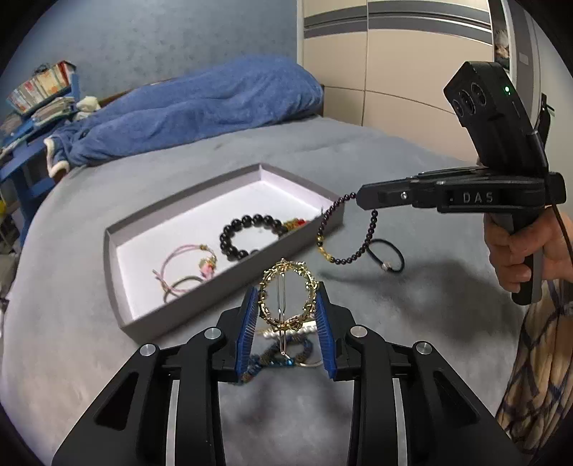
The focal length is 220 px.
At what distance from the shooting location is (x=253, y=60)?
962 millimetres

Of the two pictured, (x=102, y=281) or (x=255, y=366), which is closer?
(x=255, y=366)

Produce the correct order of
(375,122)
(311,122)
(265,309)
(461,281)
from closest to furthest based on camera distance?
(265,309) < (461,281) < (311,122) < (375,122)

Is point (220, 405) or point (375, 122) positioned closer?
point (220, 405)

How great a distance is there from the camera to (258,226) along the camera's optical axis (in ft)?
0.967

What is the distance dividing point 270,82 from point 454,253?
3.450ft

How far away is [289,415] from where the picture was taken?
0.391 feet

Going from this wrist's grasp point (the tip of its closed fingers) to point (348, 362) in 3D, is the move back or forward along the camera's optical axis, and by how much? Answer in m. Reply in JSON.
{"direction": "back", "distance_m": 0.064}

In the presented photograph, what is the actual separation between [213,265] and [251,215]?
0.345 ft

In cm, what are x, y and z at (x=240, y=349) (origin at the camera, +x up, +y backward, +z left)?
(-4.2, -7.3, 1.7)

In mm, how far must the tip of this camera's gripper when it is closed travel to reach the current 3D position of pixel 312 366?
73

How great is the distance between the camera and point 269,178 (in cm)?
38.7

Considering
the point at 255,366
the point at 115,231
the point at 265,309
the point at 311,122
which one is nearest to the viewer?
the point at 265,309

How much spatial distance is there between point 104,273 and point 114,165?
0.722m

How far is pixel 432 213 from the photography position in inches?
12.80

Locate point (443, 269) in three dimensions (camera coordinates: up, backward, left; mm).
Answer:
(-40, -224, -196)

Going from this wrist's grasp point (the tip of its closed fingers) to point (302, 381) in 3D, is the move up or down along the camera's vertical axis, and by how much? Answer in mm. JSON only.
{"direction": "down", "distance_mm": 75}

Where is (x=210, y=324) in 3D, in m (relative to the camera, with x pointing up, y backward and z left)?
(-0.080, -0.181, 0.070)

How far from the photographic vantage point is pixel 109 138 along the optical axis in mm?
637

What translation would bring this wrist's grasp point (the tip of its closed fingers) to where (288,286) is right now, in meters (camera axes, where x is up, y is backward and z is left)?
(-0.015, -0.087, -0.002)

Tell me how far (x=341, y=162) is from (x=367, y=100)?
122.5 cm

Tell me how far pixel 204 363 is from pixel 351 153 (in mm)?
602

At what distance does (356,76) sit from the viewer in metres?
1.263

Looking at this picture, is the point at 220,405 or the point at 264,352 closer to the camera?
the point at 220,405

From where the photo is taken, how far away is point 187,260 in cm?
24.5

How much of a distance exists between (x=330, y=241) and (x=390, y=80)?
144.3 cm

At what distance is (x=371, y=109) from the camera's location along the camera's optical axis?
1.315 metres
